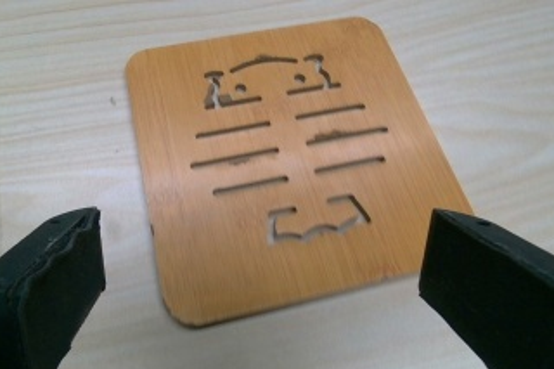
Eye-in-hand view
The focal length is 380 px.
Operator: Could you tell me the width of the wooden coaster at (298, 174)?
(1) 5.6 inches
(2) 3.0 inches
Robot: 1
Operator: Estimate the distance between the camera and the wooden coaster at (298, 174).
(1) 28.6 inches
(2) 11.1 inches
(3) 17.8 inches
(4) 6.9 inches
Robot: 4
